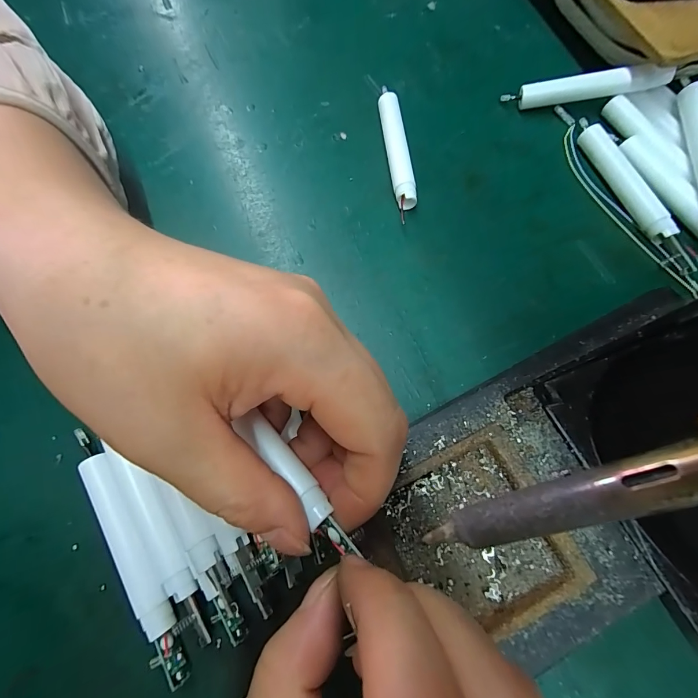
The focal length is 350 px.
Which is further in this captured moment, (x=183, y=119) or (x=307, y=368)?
(x=183, y=119)

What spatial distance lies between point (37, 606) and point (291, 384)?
0.176 meters

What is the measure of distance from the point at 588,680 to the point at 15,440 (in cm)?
28.0

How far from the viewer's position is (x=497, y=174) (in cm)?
21.4

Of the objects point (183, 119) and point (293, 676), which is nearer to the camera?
point (293, 676)

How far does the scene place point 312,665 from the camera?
0.093 meters

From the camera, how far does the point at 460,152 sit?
8.56 inches

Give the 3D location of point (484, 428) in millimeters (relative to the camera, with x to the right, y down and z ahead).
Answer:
(61, 36, 156)

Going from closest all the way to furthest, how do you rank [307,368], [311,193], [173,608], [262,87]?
1. [307,368]
2. [173,608]
3. [311,193]
4. [262,87]

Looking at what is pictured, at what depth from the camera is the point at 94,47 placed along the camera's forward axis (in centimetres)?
25.8

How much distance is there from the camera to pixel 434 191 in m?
0.208

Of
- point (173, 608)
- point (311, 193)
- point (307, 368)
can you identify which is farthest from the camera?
point (311, 193)

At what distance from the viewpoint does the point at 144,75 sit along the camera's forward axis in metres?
0.247

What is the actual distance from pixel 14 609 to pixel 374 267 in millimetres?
235

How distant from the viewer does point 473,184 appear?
21.0 centimetres

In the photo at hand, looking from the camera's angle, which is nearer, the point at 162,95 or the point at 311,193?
the point at 311,193

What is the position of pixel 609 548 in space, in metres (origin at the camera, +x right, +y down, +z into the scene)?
(0.106, 0.081, 0.141)

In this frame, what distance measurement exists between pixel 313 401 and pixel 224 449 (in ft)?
0.096

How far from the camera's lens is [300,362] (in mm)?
86

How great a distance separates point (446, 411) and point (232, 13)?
33.2 cm

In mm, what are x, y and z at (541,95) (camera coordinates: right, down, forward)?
(119, -157, 215)

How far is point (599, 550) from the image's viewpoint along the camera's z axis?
14.1cm
